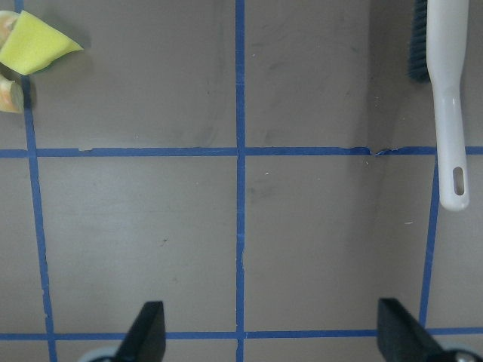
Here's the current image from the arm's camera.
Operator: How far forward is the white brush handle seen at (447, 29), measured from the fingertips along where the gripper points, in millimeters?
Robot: about 199 mm
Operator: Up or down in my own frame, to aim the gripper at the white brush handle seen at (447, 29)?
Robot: up
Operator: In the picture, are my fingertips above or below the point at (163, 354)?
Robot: above
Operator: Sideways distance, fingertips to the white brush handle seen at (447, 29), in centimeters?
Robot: right: 18.8 cm
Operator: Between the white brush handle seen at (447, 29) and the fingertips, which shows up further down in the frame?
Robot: the fingertips
